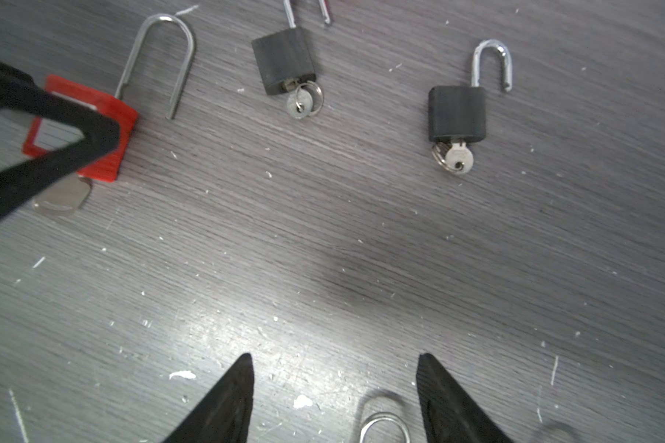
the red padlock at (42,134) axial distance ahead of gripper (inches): 4.0
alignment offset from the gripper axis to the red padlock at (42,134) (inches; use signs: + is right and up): -7.1, +2.6
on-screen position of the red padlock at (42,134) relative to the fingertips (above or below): above
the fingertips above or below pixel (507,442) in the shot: above
